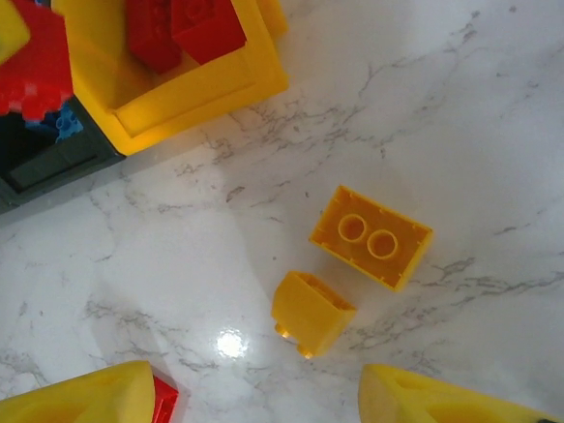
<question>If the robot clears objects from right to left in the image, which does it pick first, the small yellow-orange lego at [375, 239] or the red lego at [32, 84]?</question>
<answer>The small yellow-orange lego.</answer>
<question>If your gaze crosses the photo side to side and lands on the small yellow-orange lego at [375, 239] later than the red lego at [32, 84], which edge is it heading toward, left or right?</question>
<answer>Right.</answer>
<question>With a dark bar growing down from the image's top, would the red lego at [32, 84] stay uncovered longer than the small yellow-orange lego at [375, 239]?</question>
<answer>No.</answer>
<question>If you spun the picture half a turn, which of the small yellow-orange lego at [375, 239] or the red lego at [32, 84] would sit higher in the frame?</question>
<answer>The small yellow-orange lego.</answer>
